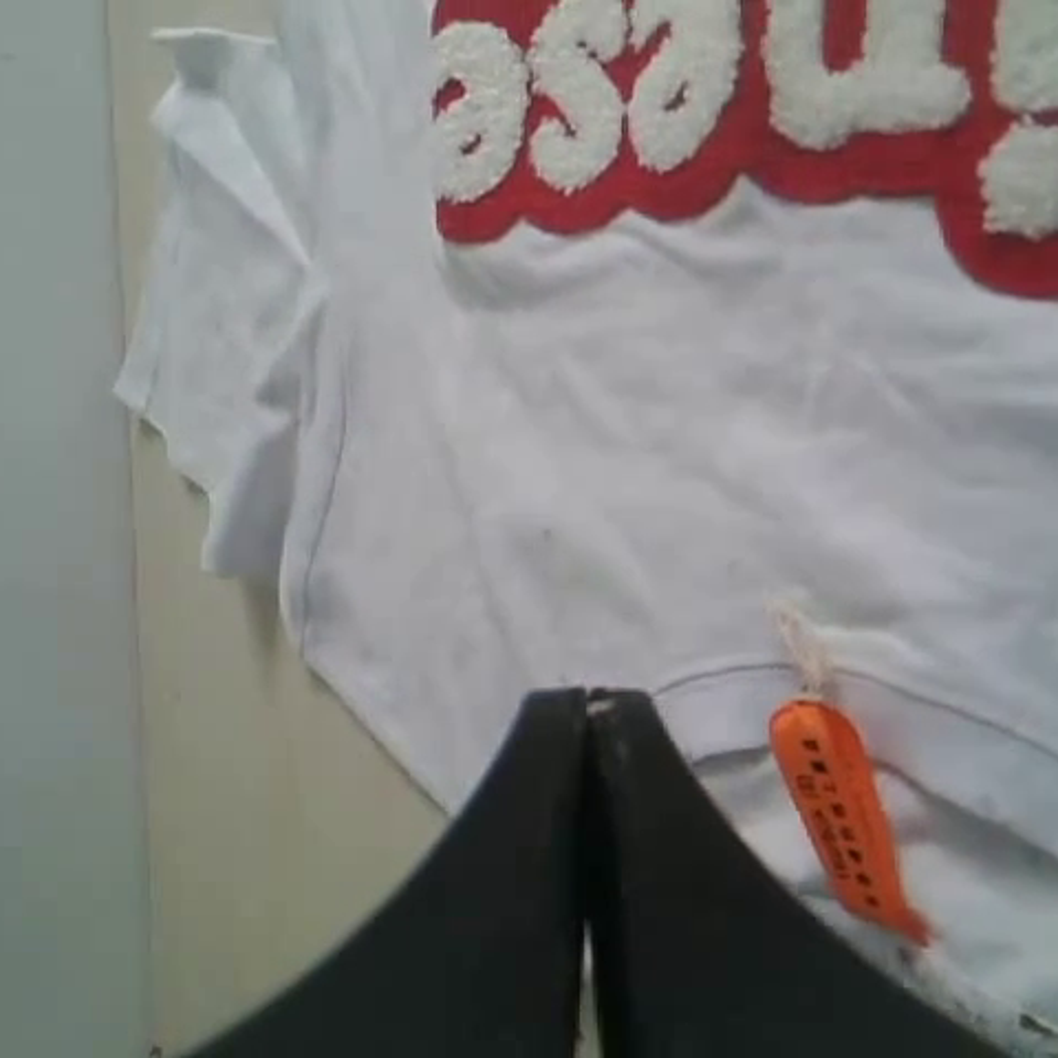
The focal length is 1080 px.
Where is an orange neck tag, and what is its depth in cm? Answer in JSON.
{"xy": [845, 816], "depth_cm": 21.7}
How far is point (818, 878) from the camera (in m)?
0.237
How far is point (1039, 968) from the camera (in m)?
0.202
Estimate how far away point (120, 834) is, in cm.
54.1
